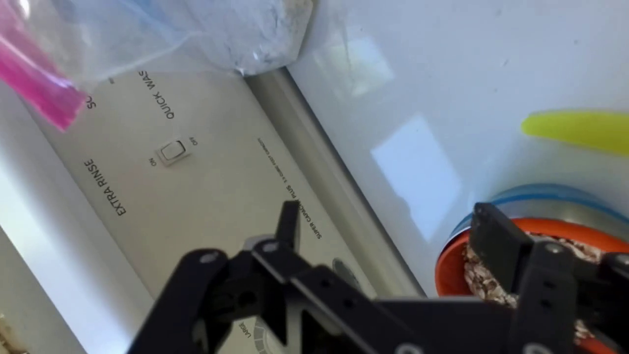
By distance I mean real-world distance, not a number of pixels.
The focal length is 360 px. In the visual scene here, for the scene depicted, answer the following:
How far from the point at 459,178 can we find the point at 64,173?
280 millimetres

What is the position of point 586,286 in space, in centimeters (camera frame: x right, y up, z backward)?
(8.3, -3.3, -11.1)

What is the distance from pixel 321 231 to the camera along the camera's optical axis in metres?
0.312

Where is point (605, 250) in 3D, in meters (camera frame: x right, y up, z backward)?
(0.139, -0.035, -0.174)

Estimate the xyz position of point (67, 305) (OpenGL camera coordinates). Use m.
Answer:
(-0.176, -0.089, -0.254)

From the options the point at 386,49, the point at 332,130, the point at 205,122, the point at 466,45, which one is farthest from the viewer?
the point at 332,130

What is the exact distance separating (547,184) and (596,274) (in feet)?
0.488

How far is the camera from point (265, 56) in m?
0.281

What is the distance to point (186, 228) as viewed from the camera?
0.883 ft

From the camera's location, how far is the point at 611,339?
109 mm

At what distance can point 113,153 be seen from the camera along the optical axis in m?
0.261

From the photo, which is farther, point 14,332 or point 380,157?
point 14,332

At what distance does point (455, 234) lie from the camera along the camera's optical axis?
0.227 m

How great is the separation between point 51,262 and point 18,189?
52mm

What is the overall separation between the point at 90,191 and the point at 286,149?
15.0 centimetres

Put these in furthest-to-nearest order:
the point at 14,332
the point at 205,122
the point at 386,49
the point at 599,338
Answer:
the point at 14,332 > the point at 205,122 > the point at 386,49 > the point at 599,338

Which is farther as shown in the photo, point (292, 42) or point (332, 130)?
point (332, 130)

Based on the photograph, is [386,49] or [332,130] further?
[332,130]

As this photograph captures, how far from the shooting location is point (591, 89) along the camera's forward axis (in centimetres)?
21.2

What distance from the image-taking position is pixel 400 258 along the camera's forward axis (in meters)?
0.334

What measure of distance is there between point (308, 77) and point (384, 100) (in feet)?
0.226

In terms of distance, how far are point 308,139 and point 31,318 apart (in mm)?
339

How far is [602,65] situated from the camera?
0.675 ft
